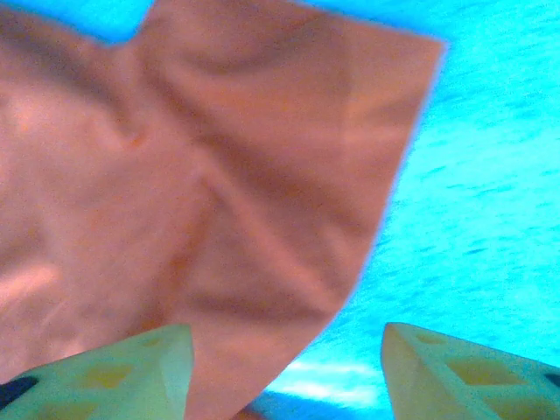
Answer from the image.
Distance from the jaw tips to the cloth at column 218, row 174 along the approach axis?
11.1 cm.
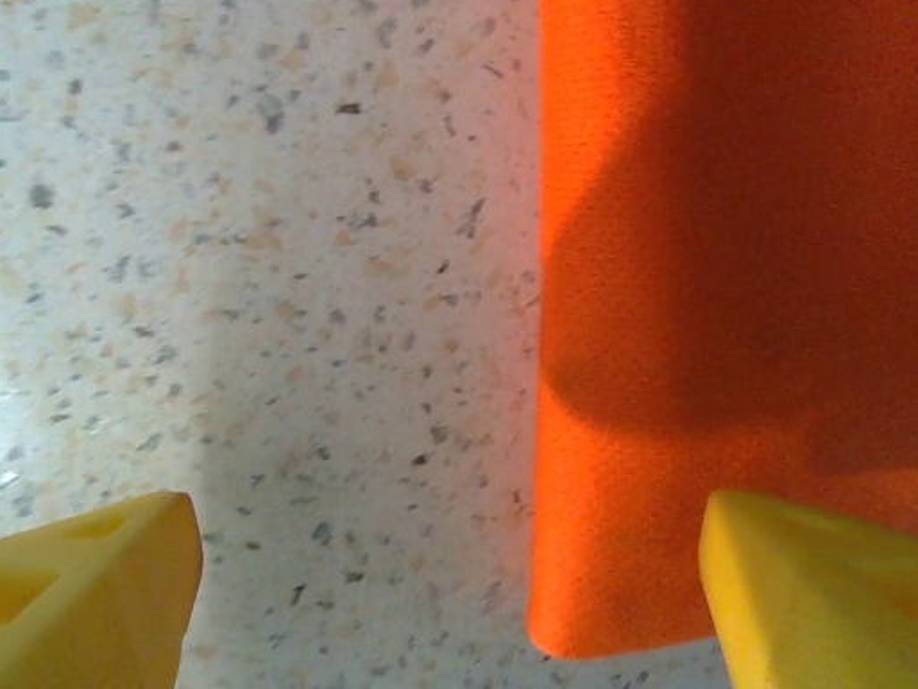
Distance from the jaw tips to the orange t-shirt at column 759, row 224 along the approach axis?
3.4 cm.
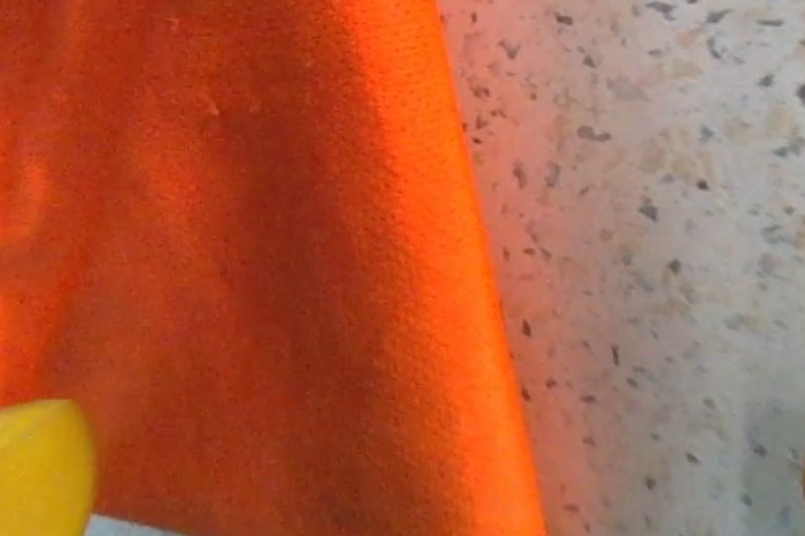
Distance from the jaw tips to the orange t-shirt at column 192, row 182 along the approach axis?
4.7 cm.
